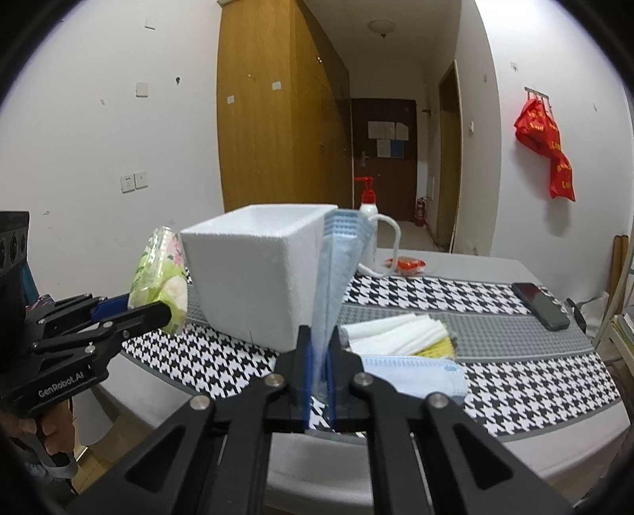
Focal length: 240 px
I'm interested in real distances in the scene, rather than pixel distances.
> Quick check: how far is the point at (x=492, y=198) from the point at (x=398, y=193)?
Roughly 2.47 m
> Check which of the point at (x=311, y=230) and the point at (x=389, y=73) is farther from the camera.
The point at (x=389, y=73)
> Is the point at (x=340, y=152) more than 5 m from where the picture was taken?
No
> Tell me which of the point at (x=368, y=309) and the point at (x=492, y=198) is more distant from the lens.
The point at (x=492, y=198)
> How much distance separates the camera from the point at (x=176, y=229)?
Roughly 1.20 m
